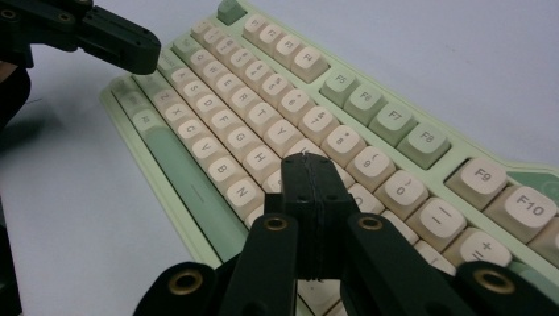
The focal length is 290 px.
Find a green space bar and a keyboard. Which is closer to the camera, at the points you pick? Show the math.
Green space bar: pixel (224, 229), depth ≈ 13.9 cm
Keyboard: pixel (249, 99), depth ≈ 17.9 cm
Depths: 13.9 < 17.9
Closer: green space bar
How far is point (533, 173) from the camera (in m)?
0.13
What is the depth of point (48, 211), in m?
0.19
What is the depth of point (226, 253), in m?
0.13
